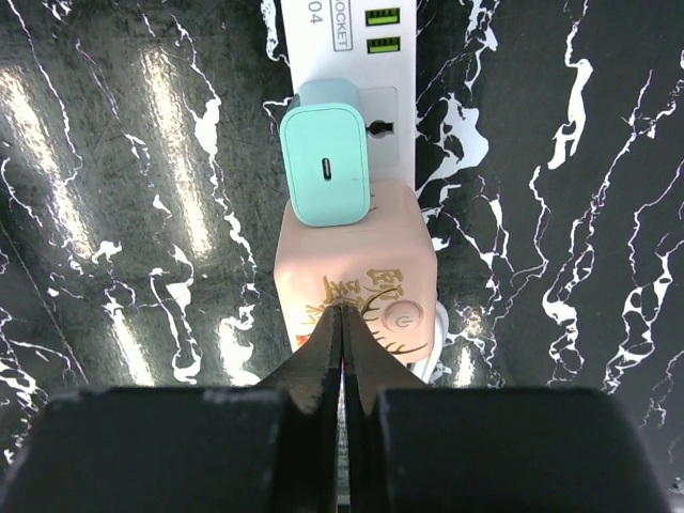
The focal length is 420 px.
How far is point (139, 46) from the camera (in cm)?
18.2
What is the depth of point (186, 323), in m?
0.276
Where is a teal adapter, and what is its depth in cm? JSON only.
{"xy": [322, 127], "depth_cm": 13.3}
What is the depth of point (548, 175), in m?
0.220
